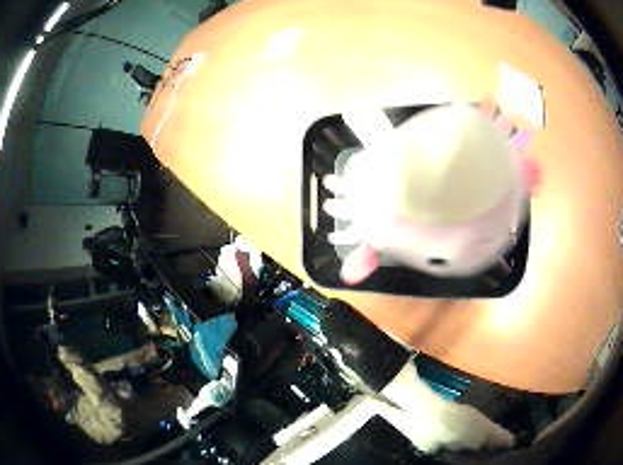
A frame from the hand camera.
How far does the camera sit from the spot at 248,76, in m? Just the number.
0.528
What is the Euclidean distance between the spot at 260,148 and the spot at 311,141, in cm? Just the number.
26.7
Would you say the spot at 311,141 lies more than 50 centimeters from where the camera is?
no
